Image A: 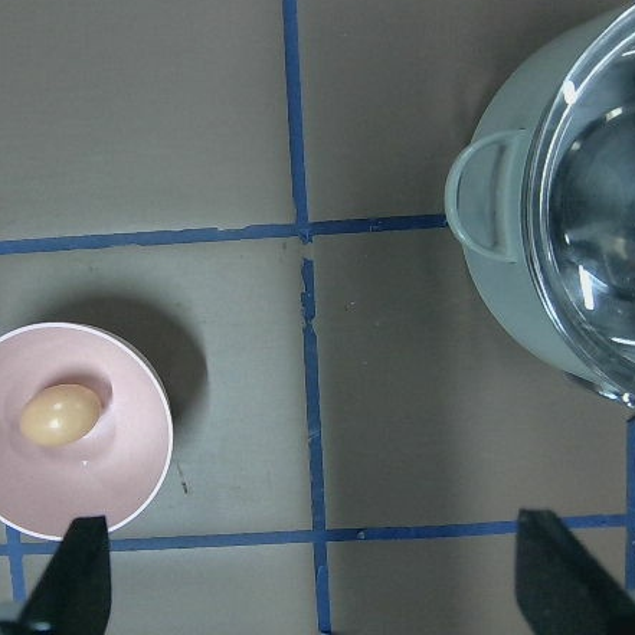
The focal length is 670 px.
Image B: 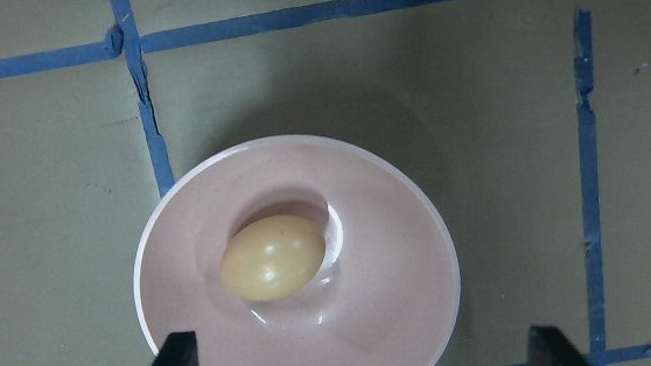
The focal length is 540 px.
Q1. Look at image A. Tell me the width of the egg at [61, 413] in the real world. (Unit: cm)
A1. The egg at [61, 413]: about 5.7cm.

